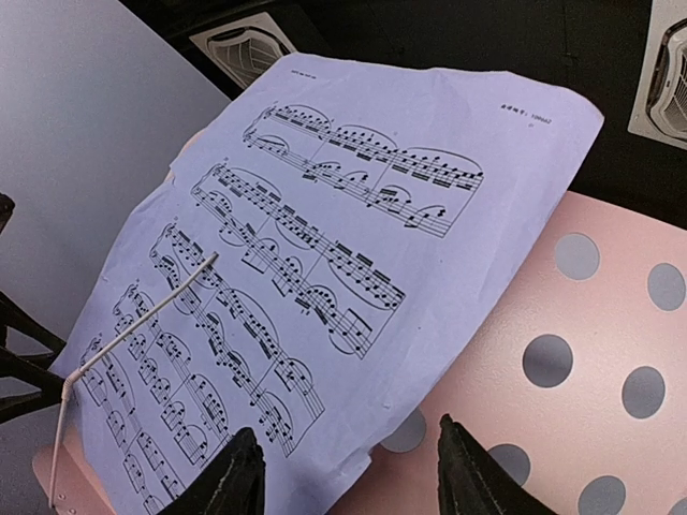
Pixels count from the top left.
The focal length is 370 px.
(1) distance left right from fingers to the paper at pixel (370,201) (mm)? No need to be exact. Write numbers in words.
Solution: Right: nine millimetres.
(2) Should the gripper go up or down in the onboard camera view so it's aimed squarely at the paper?
Solution: Up.
(3) How far is the paper beyond where the jaws currently end, along the gripper axis (mm)? No need to be exact. Write numbers in words.
Solution: Seventy-eight millimetres.
